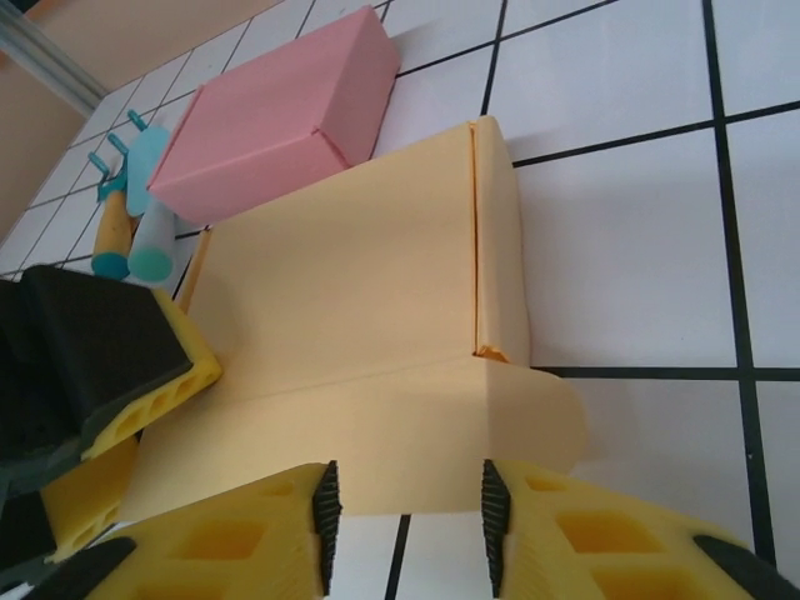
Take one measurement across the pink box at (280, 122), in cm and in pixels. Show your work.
Real size ~ 17.6 cm
Edge pixels: (149, 185), (398, 68)
Size in the image = sqrt((398 - 149)**2 + (185 - 68)**2) = 275 px
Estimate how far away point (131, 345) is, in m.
0.153
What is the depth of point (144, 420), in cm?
15.2
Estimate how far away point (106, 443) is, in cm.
14.3
